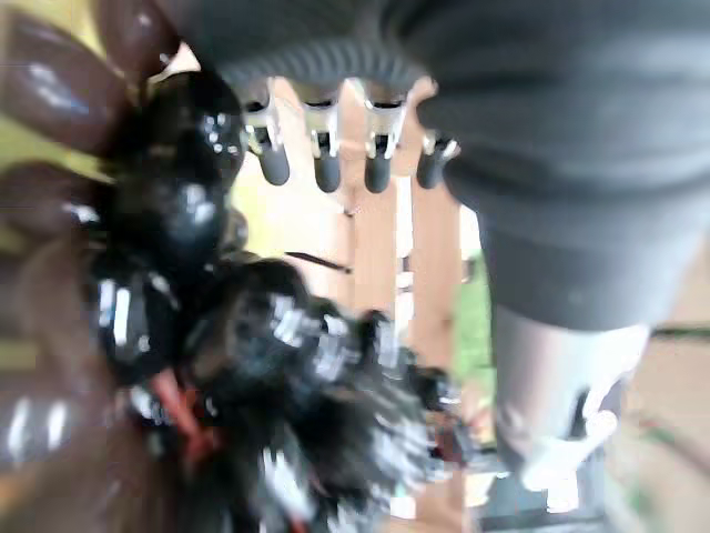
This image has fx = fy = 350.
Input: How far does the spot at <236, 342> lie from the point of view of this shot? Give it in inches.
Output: about 2.9 inches
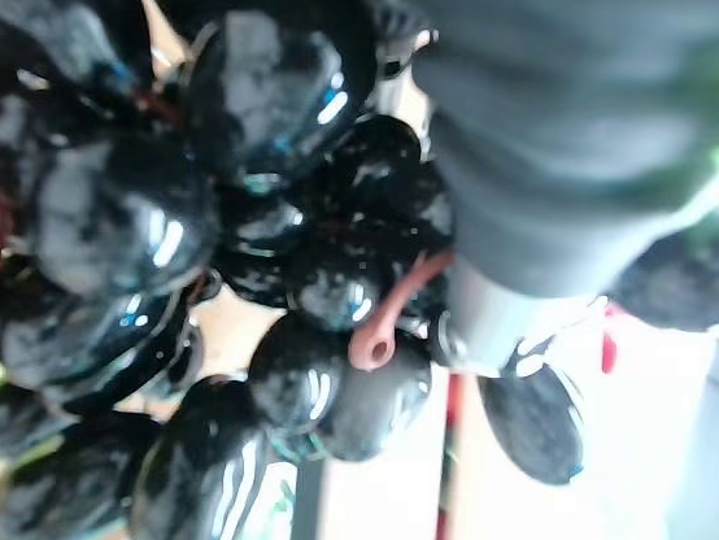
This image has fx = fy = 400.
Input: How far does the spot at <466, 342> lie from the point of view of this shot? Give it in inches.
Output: about 3.2 inches
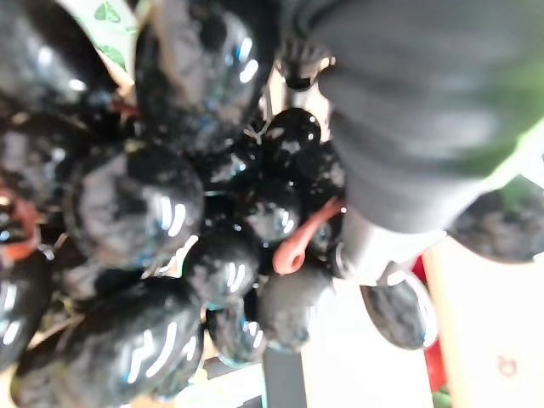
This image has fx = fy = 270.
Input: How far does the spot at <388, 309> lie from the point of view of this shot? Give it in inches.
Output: about 3.4 inches
